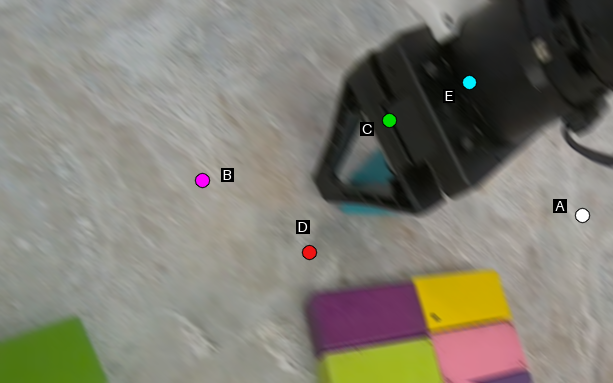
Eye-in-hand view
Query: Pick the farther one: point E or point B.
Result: Point B sits farther back.
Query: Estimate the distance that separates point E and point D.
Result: Roughly 120 mm.
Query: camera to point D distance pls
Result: That's 293 mm.
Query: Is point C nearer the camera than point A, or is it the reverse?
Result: Point C is closest.
